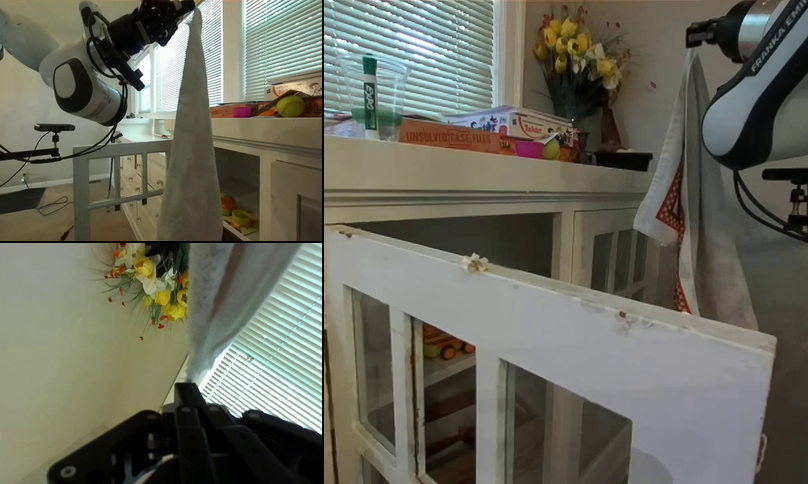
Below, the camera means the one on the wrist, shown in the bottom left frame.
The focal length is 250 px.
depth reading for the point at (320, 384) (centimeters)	76.1
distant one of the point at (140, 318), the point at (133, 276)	point at (140, 318)
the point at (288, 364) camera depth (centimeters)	78.6
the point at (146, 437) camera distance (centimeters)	11.3
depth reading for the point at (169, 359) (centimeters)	101.3
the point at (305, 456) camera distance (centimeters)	10.4
